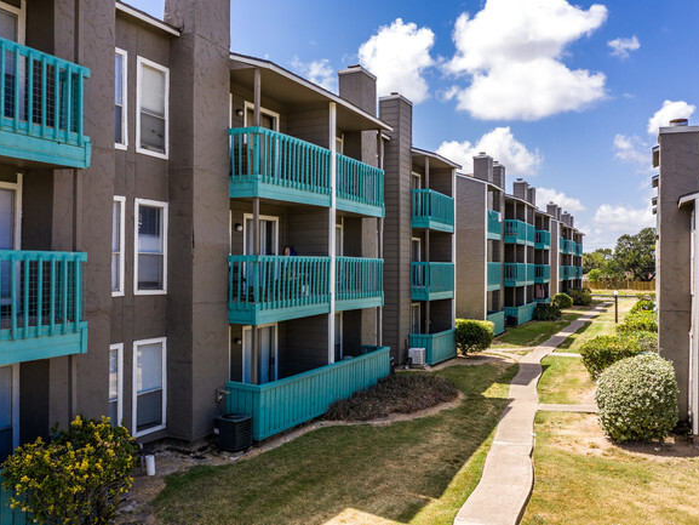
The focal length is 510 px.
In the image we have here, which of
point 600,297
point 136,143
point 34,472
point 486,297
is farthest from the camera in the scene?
point 600,297

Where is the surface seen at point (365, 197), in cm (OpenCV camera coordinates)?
(54, -227, 1783)

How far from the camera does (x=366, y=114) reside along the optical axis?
674 inches

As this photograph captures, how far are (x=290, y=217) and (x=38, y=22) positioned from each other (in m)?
9.29

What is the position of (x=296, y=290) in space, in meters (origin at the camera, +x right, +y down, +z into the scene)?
(-1.45, 0.75, 13.94)

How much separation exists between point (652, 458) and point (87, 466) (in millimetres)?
11624

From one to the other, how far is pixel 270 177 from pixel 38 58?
5.79 metres

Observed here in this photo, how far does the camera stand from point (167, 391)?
465 inches

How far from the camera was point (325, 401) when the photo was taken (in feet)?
47.6

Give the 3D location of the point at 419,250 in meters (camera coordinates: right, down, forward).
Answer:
(3.46, -0.60, 25.37)

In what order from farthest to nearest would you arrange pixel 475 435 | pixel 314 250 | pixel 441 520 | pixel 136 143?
1. pixel 314 250
2. pixel 475 435
3. pixel 136 143
4. pixel 441 520

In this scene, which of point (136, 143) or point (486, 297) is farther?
point (486, 297)

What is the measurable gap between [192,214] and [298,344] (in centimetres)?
633

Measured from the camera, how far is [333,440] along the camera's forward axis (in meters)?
12.4

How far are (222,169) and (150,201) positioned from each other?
6.29ft

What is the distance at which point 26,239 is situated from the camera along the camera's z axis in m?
8.73

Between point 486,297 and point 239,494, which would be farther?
point 486,297

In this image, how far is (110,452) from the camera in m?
7.71

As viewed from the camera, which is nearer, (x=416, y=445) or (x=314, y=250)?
(x=416, y=445)

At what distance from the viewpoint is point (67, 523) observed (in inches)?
281

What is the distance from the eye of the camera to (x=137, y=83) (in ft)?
36.9

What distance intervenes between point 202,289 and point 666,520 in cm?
1012

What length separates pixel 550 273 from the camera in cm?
5257
